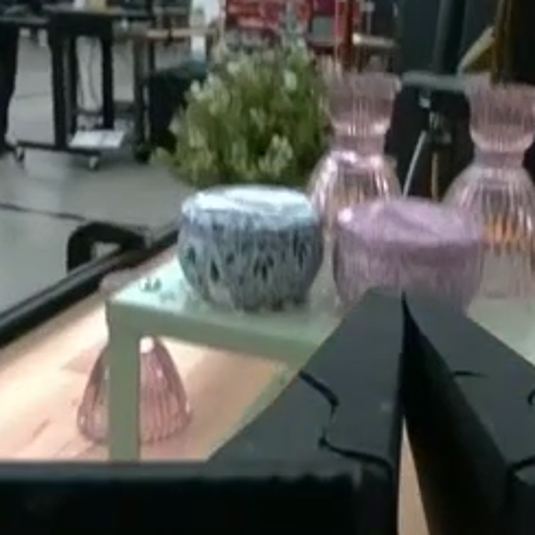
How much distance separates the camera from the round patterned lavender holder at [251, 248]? 31.4 centimeters.
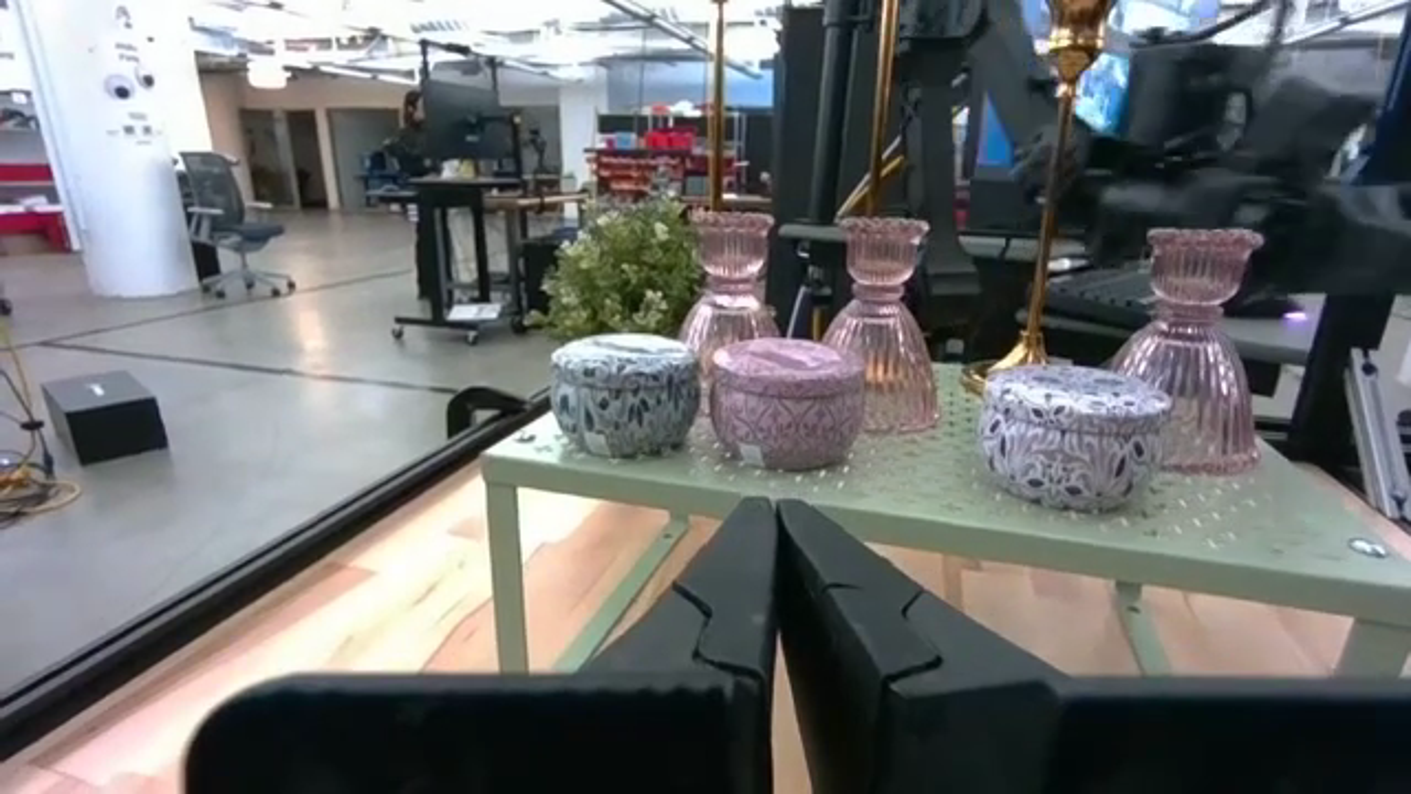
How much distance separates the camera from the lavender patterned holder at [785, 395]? 29.6 centimeters.
